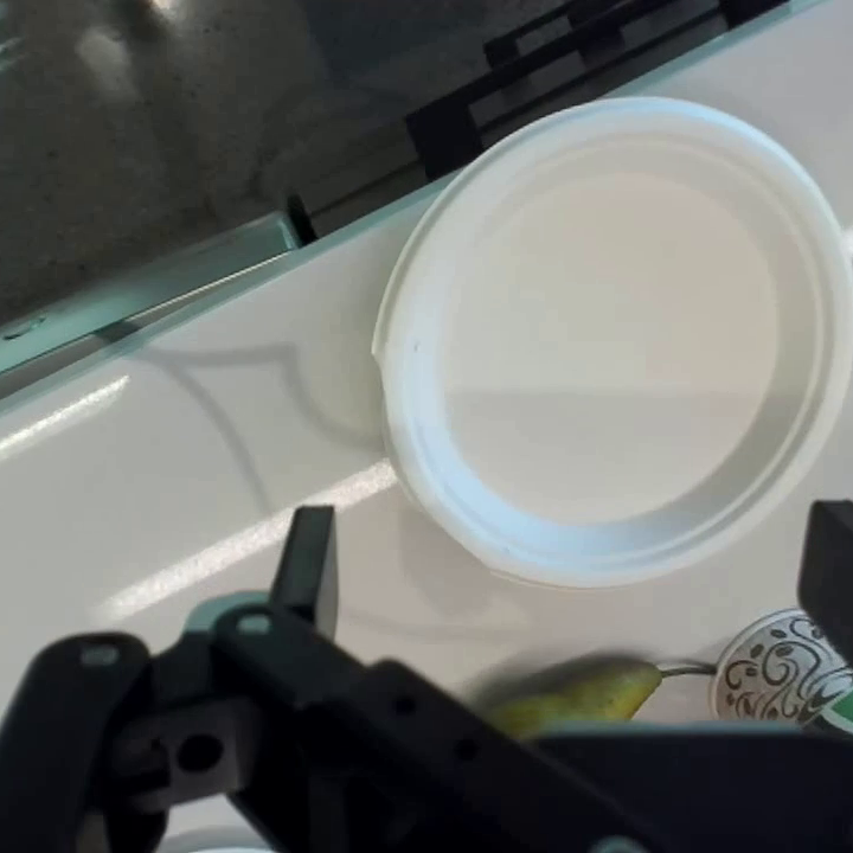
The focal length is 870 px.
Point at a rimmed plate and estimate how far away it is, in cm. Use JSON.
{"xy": [614, 357], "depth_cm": 40.1}
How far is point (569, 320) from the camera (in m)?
0.393
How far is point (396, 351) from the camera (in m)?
0.370
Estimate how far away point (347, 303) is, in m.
0.380
